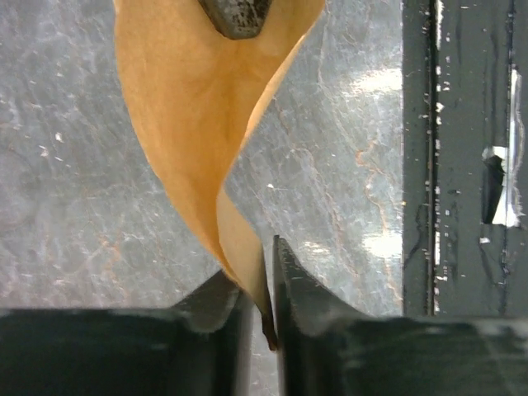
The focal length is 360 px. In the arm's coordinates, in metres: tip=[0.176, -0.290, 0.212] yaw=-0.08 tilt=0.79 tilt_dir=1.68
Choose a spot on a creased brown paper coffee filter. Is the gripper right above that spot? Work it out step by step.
Creased brown paper coffee filter: at (200, 78)
Going straight down, the gripper lands at: (304, 197)
Offset right in the picture: about -0.005 m
Offset up in the picture: about 0.055 m
Picture right, in the arm's axes = (cos(yaw), sin(yaw)) = (cos(-0.08), sin(-0.08)) = (0.997, -0.080)
Picture up, in the arm's axes = (-sin(yaw), cos(yaw)) = (0.080, 0.997)
Move = offset right * picture right + offset up * picture up = -0.005 * (0.997, -0.080) + 0.055 * (0.080, 0.997) = (-0.001, 0.055) m
Target = tip + move = (0.176, -0.290) + (-0.001, 0.055) = (0.175, -0.235) m
Distance to move = sqrt((-0.001)^2 + 0.055^2) = 0.055 m
Lined up (within 0.02 m)? 0.055 >= 0.02, so no
